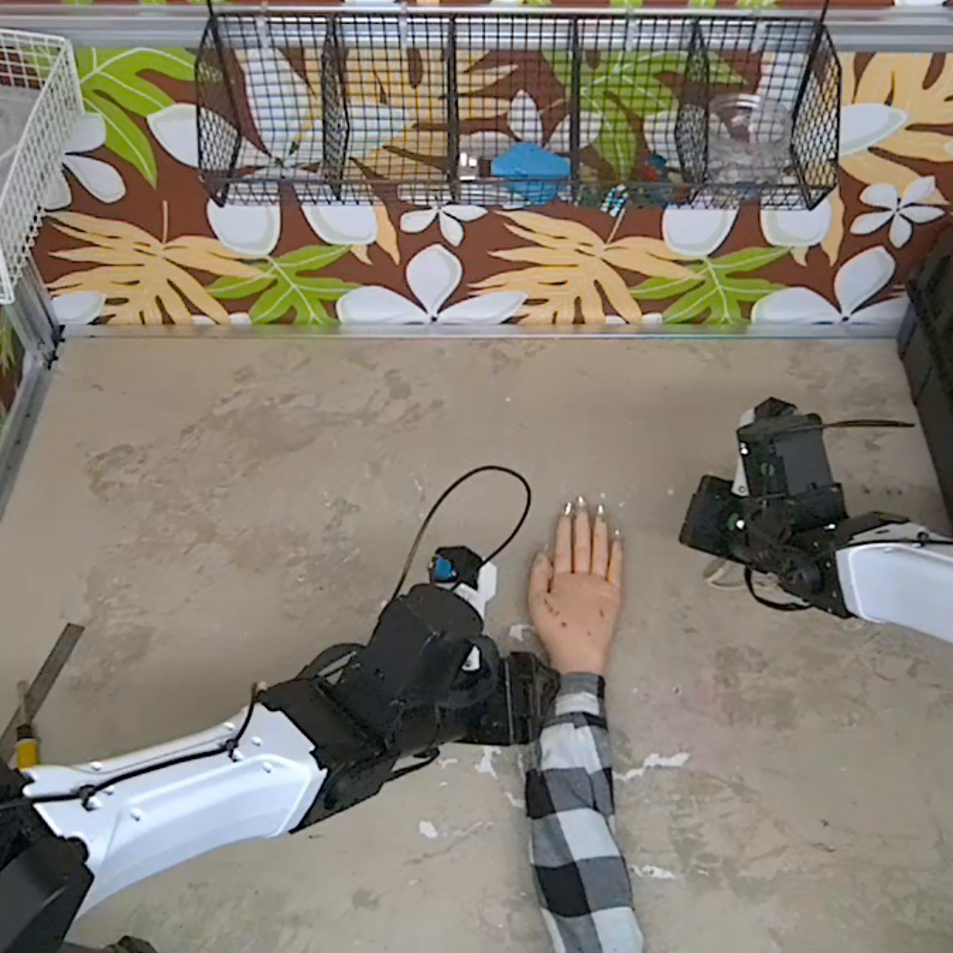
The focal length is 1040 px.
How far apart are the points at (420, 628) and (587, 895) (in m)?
0.296
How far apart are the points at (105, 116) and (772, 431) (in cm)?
73.2
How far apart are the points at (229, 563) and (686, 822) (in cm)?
49.5
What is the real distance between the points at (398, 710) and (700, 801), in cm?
35.7
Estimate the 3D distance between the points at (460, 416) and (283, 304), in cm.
26.8
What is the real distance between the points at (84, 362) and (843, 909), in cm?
98.6
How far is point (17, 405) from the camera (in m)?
1.219
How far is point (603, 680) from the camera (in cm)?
91.9
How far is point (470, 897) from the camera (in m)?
0.838
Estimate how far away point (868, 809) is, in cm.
88.8
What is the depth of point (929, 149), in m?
1.079
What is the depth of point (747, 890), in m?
0.841
